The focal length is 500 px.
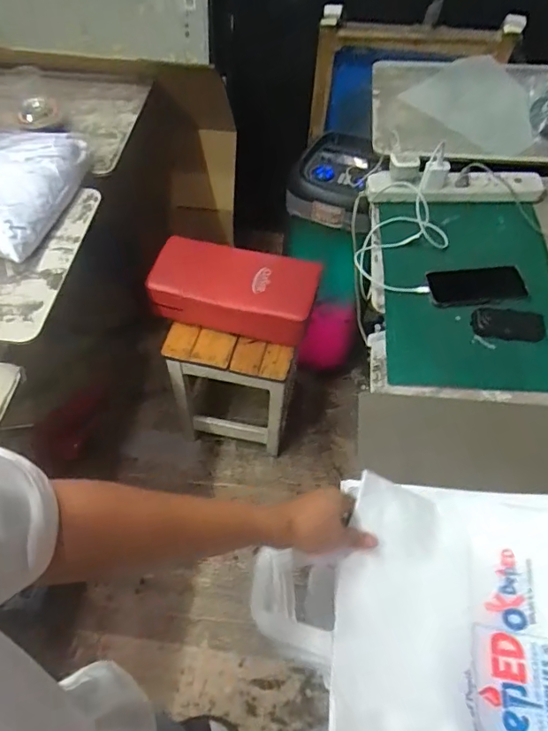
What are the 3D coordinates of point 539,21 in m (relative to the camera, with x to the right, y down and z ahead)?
(0.619, -0.804, 1.297)

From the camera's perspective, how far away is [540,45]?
132.7 centimetres

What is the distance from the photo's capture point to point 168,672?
1.201 metres

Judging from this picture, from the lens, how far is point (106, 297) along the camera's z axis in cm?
172.6

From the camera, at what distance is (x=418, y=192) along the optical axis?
101.7 cm

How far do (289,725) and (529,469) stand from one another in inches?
33.97

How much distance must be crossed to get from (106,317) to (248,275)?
76.5 cm

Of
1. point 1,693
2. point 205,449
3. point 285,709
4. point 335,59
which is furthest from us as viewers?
point 205,449

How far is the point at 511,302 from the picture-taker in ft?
2.919

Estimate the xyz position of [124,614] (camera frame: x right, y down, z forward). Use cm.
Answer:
(-40.1, 66.7, 126.9)

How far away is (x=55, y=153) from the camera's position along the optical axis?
99.7 centimetres

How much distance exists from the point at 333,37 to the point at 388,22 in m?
0.157

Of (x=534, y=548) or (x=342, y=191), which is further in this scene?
(x=342, y=191)

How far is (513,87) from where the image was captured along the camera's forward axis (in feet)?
4.438

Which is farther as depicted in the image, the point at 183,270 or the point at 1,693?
the point at 183,270

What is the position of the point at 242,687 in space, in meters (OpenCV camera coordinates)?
(-0.078, 0.799, 1.189)

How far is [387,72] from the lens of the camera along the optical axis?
1.336 meters

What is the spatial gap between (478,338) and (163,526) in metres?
0.630

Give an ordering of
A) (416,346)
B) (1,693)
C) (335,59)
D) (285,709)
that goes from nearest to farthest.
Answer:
(1,693) < (416,346) < (285,709) < (335,59)

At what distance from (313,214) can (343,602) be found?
912mm

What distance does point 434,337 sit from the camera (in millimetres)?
860

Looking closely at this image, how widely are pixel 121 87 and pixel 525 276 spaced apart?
3.410 feet
